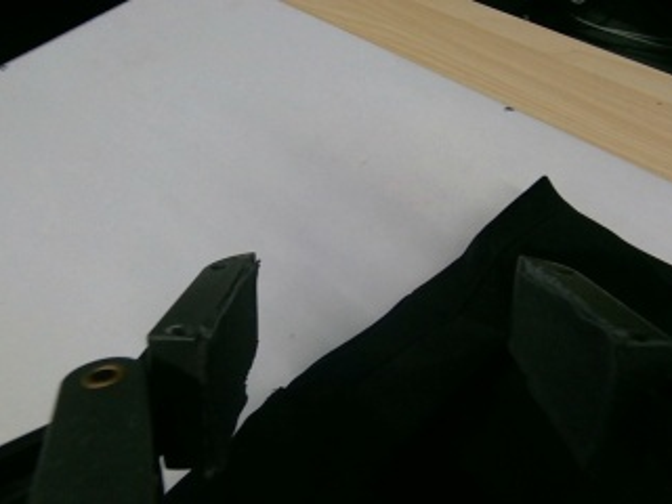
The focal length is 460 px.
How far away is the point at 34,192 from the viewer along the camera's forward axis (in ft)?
0.576

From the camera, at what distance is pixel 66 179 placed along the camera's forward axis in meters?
0.178

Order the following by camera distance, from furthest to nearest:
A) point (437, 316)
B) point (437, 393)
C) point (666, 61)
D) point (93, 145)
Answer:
point (666, 61) > point (93, 145) > point (437, 316) > point (437, 393)

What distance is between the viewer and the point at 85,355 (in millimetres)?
137

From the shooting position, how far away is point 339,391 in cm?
10.4

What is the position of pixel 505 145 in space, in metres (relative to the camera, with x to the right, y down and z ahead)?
(0.065, -0.041, 0.174)

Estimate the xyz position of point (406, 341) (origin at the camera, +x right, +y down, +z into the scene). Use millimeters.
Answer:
(18, 22, 115)

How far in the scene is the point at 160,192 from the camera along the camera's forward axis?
0.563 feet

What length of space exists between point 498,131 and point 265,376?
5.03 inches

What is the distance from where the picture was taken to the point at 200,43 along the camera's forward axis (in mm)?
223

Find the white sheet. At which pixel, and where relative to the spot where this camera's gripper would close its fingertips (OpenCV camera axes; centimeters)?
(106, 158), offset (-10.2, -4.4, 7.1)

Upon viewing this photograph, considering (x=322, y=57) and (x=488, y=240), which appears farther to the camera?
(x=322, y=57)

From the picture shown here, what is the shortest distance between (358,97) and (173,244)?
0.322ft

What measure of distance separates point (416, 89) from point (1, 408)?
18.5 centimetres

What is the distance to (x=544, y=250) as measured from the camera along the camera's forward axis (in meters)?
0.125

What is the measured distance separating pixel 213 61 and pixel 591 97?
0.595 feet

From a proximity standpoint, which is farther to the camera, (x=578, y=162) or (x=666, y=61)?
(x=666, y=61)

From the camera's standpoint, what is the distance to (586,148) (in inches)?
6.74
